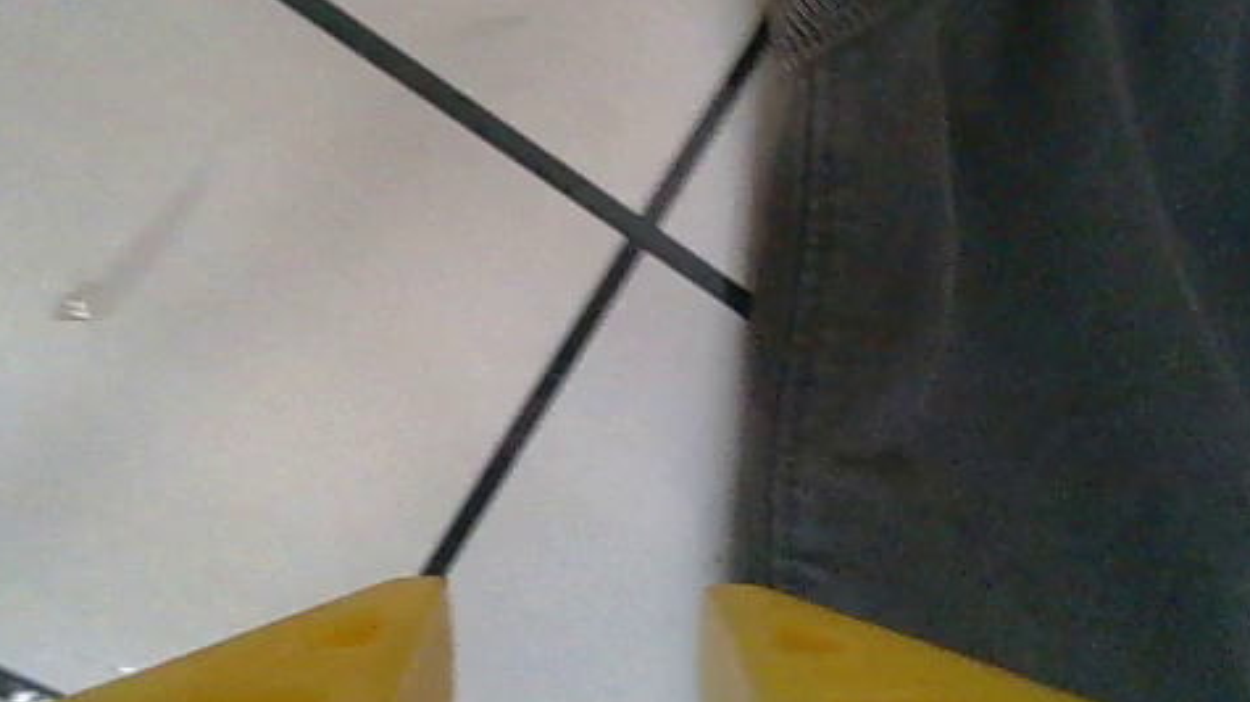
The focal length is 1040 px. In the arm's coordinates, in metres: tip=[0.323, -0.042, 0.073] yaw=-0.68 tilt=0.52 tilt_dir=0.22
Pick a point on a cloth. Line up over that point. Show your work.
Cloth: pixel (1077, 437)
Going straight down, the gripper lands at: (427, 461)
Gap right in the image: about 0.116 m
Gap up in the image: about -0.005 m (as if seen from straight overhead; perspective puts the point's pixel above the landing spot)
Image right, in the arm's axes = (cos(yaw), sin(yaw)) = (cos(-0.68), sin(-0.68)) = (0.778, -0.629)
Image up, in the arm's axes = (-sin(yaw), cos(yaw)) = (0.629, 0.778)
Move = gap right * image right + gap up * image up = 0.116 * (0.778, -0.629) + (-0.005) * (0.629, 0.778) = (0.087, -0.077) m
New position = tip + move = (0.323, -0.042) + (0.087, -0.077) = (0.410, -0.119) m
Length of the move = sqrt(0.087^2 + (-0.077)^2) = 0.116 m
Lined up before moving (within 0.02 m)? 0.116 >= 0.02, so no
